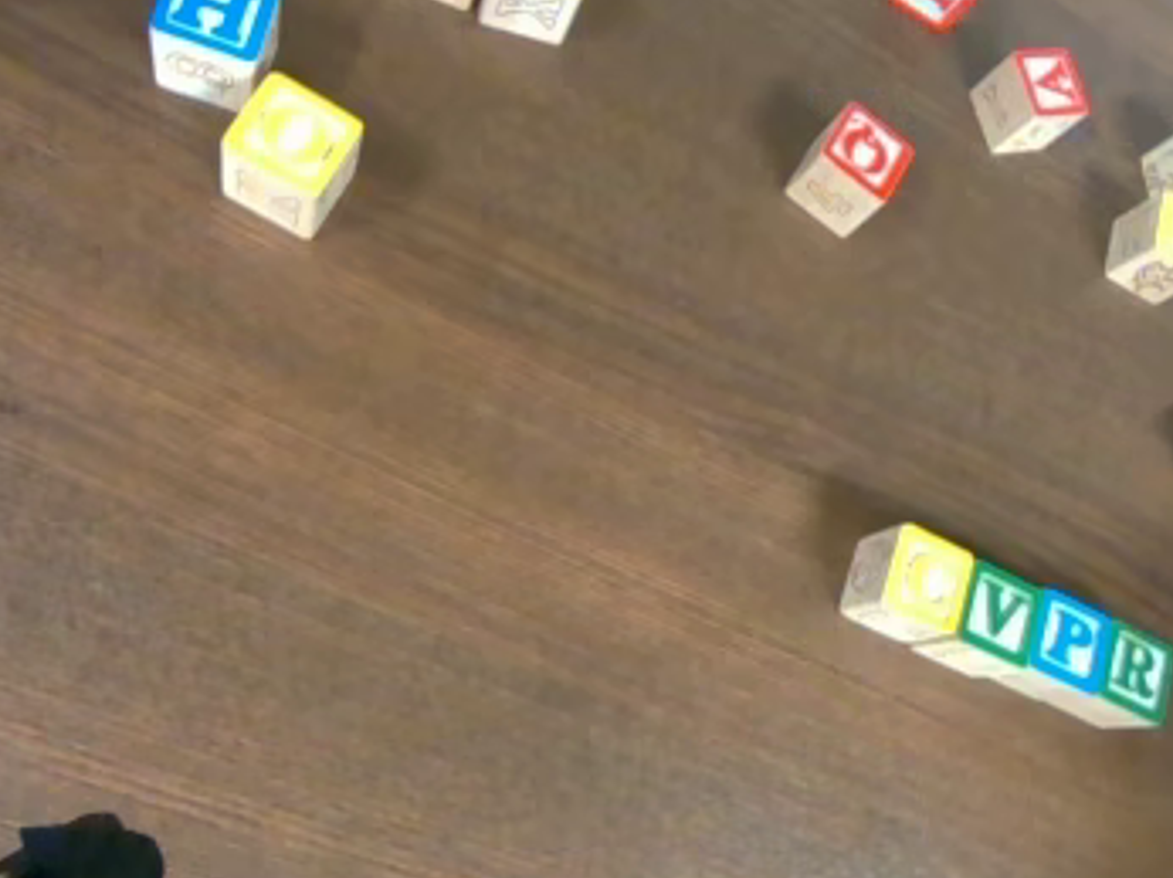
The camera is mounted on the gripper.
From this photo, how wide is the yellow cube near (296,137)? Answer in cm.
It measures about 3.4 cm.
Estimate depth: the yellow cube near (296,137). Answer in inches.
Approximately 12.6 in.
